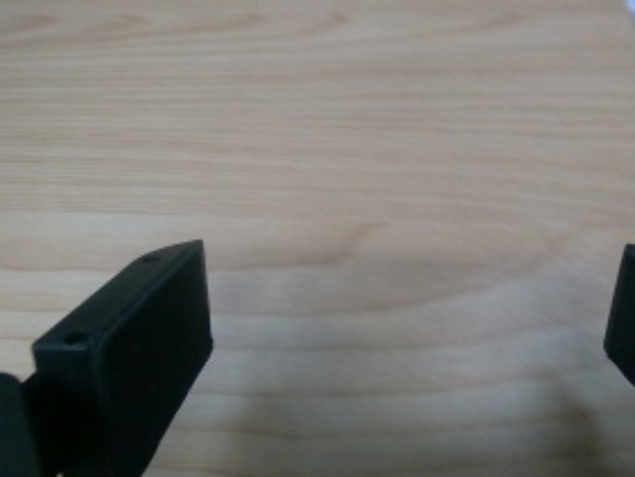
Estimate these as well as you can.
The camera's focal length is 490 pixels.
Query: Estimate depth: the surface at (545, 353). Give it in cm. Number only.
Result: 11.1
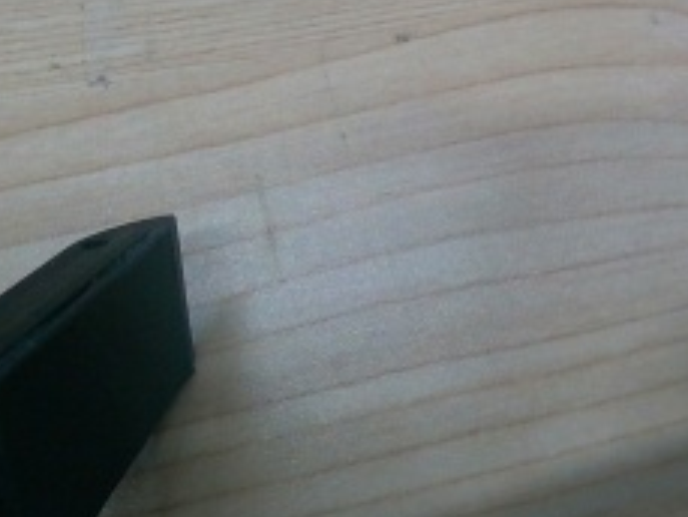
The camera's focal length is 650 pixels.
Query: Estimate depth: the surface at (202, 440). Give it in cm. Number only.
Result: 10.0
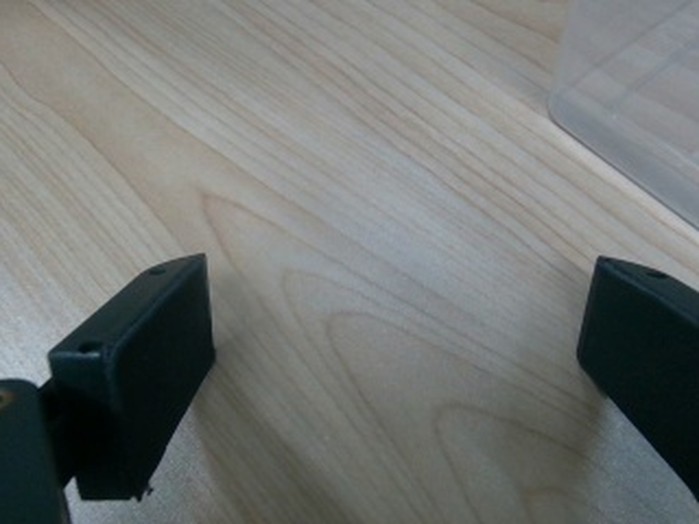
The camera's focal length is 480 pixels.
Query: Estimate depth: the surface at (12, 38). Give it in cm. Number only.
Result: 15.7
